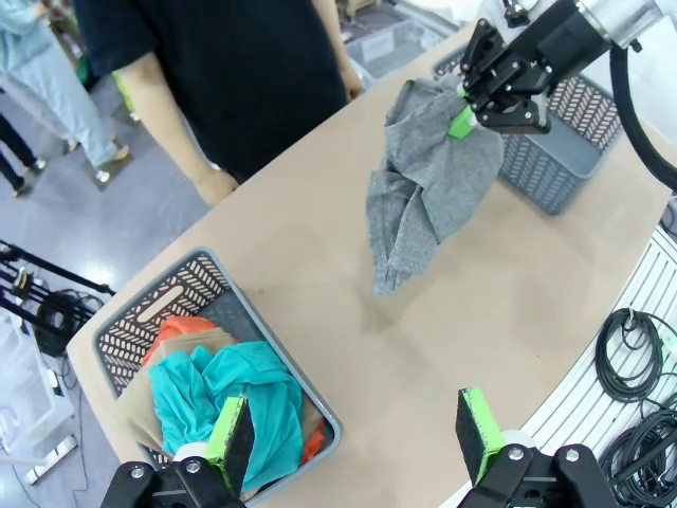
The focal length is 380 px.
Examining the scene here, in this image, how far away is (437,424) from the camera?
18.93 inches

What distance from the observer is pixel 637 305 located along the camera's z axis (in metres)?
0.63

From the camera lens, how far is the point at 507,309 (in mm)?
523

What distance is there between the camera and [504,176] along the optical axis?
59.3 cm

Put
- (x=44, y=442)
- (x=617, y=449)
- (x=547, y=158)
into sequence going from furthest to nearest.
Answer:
(x=44, y=442)
(x=617, y=449)
(x=547, y=158)

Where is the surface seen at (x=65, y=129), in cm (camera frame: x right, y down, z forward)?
(-184.3, -94.5, 192.2)

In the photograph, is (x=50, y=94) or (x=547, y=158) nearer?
(x=547, y=158)

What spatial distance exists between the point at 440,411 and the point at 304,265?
295 mm

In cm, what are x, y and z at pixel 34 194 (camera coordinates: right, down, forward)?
(-211.6, -53.7, 196.2)

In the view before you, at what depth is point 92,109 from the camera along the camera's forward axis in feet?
5.07

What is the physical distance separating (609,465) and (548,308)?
353mm

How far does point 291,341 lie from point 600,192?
0.59 metres

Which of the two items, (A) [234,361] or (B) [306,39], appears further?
(B) [306,39]

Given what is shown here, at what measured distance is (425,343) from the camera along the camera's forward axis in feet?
1.71

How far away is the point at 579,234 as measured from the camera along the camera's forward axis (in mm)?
548

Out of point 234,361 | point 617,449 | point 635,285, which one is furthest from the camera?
point 635,285

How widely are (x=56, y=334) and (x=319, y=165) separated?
4.589 ft

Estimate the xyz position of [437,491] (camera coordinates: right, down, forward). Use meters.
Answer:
(0.126, 0.295, 0.448)

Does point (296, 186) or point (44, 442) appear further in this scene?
point (44, 442)

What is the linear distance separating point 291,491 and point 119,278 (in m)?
1.57

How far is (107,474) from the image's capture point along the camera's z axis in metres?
1.32

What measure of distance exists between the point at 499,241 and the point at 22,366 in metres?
2.13

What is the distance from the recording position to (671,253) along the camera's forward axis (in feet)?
2.12
